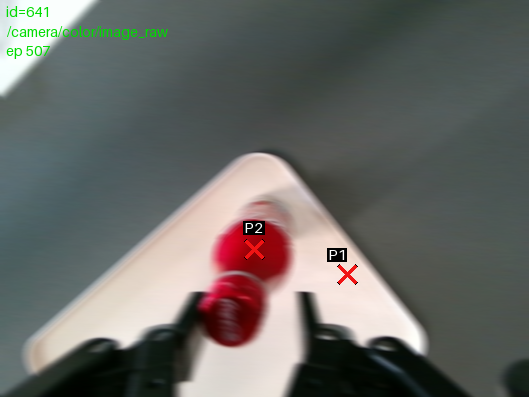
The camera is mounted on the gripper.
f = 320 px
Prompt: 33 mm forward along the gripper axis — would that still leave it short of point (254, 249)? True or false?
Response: False.

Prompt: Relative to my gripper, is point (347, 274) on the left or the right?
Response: Right.

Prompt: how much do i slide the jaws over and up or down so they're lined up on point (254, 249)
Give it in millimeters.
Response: Right by 2 mm and up by 23 mm.

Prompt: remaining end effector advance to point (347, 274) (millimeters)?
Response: 154 mm.

